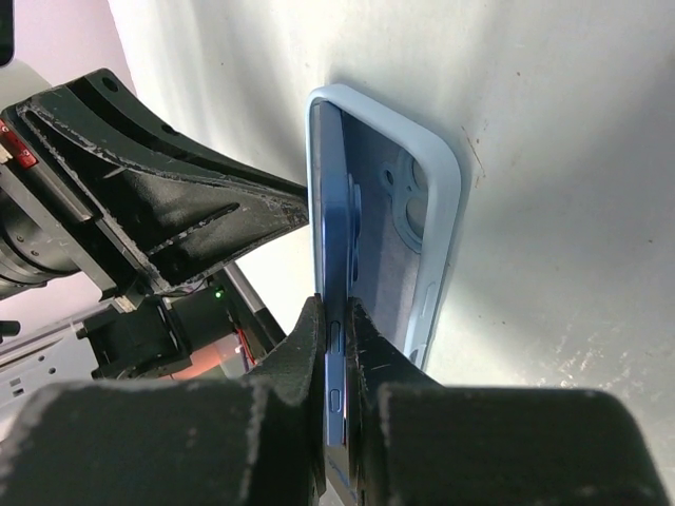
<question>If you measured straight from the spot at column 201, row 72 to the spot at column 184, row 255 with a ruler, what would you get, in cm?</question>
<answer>15 centimetres</answer>
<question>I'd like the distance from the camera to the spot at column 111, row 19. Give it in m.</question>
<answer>0.50 metres</answer>
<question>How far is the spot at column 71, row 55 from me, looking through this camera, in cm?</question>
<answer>50 centimetres</answer>
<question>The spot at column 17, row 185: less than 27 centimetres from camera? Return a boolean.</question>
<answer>true</answer>
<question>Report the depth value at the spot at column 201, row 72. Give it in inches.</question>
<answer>11 inches</answer>
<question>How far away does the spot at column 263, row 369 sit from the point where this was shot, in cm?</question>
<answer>8 centimetres</answer>
